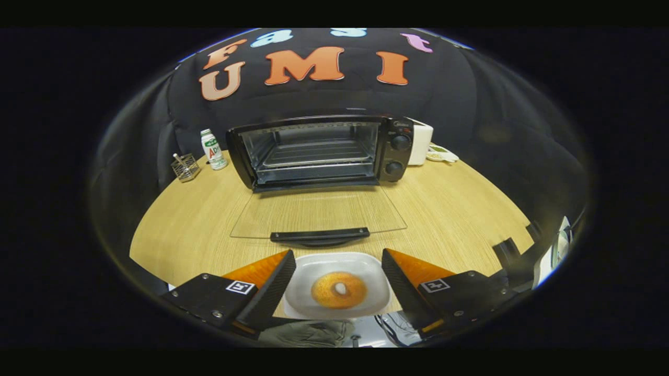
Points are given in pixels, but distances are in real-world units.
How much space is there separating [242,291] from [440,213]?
38.0cm

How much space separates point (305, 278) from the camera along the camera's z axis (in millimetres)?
217

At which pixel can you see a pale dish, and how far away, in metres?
[442,154], 0.574 metres

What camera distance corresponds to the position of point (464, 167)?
19.77 inches

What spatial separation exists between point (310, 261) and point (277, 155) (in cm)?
35.4

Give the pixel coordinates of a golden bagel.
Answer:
[338,289]

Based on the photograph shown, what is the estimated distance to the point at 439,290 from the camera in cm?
6.5

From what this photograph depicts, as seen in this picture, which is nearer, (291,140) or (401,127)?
(401,127)

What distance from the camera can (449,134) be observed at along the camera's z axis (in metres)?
0.83

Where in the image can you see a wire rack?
[314,154]

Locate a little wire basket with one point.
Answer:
(185,167)

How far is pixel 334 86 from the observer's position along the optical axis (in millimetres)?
631

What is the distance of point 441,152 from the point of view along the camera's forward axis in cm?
59.4

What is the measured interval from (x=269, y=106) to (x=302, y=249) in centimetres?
77.0

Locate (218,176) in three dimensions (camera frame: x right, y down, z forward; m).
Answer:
(-0.430, -0.077, 0.498)

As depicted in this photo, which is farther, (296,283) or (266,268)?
(296,283)

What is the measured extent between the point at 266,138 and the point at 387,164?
13.85 inches

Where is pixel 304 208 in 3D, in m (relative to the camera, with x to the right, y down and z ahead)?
(-0.071, 0.033, 0.351)

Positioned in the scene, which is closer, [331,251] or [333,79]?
[331,251]

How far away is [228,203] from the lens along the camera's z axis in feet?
1.20

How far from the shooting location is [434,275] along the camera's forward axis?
0.09m
